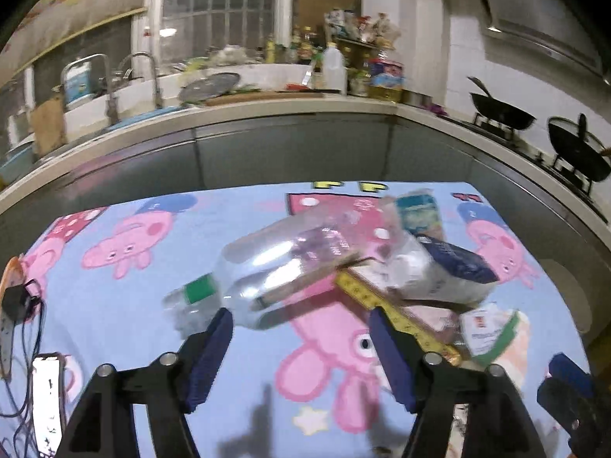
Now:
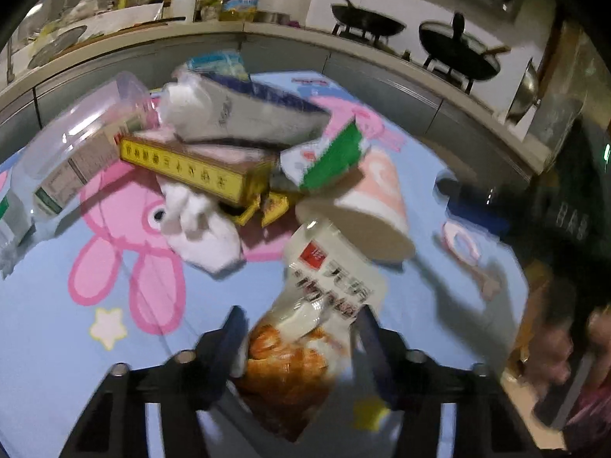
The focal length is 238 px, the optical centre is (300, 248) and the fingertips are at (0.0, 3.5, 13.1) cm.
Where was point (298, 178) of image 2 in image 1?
[473, 347]
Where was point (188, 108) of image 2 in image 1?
[417, 282]
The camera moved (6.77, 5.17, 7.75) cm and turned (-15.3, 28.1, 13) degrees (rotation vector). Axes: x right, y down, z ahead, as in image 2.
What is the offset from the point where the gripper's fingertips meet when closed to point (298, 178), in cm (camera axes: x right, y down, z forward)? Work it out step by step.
In image 1: (473, 347)
Lens distortion: too large to triangulate
Depth ≈ 14.4 cm
Right of the camera ≈ -0.1 cm
Down from the camera ≈ -4.4 cm
Offset = (right, down, depth) - fingertips = (-0.1, -4.4, 14.4) - (0.0, 3.5, 13.1) = (-0.1, -7.9, 1.3) cm
Between the fingers? no
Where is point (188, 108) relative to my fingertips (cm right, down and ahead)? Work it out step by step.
In image 1: (417, 282)
Lens distortion: too large to triangulate
Depth ≈ 11.5 cm
Right of the camera ≈ -6.8 cm
Down from the camera ≈ -8.5 cm
Offset = (right, down, depth) - fingertips = (-6.8, -8.5, 11.5) - (0.0, 3.5, 13.1) = (-6.8, -12.0, -1.6) cm
Between the fingers? no
